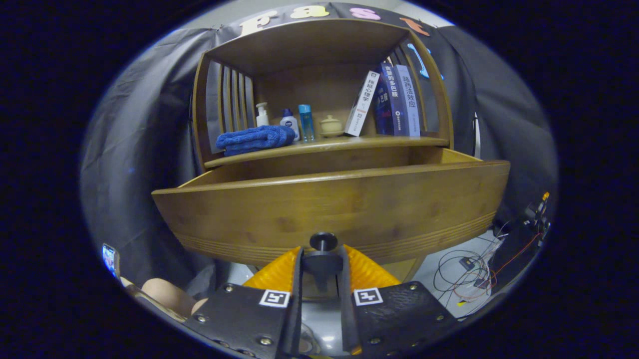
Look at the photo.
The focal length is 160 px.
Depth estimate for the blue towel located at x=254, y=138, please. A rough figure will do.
13 in
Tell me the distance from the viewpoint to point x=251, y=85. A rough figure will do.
19 in
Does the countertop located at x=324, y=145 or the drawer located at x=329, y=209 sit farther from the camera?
the countertop
